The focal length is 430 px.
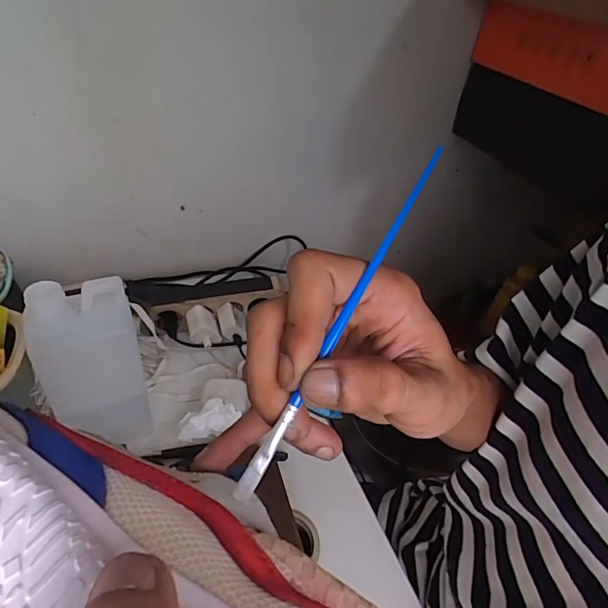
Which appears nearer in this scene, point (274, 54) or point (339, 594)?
point (339, 594)

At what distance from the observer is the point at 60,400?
396 millimetres

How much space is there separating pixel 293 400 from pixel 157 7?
0.554m

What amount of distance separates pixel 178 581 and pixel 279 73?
688 millimetres

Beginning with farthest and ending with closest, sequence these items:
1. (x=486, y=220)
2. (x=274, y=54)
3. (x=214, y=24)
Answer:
(x=486, y=220)
(x=274, y=54)
(x=214, y=24)

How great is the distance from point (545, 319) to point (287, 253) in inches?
20.02

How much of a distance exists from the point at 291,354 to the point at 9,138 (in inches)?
21.64

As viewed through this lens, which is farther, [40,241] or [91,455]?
[40,241]

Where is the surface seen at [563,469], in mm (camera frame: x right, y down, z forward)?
(159, 102, 265)

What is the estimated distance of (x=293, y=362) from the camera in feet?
0.532

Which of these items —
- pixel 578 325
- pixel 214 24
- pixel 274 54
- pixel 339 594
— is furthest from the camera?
pixel 274 54

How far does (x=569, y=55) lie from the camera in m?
0.550

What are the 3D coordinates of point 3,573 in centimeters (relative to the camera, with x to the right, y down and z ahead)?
(-6.4, 5.7, 9.2)

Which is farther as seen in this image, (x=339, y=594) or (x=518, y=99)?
(x=518, y=99)

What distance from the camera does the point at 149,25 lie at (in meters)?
0.538

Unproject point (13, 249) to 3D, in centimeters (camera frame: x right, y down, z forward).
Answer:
(-42.3, -7.9, 62.9)

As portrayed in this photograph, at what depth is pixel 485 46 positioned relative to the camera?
0.651 meters

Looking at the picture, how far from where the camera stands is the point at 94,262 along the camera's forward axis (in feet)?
2.294

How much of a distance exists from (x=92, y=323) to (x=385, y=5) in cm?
55.5

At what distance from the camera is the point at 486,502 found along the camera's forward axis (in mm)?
344

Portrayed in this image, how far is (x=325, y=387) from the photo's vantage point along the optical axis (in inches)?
6.37

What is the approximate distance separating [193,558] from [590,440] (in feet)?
0.767

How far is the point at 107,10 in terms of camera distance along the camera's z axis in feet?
1.646
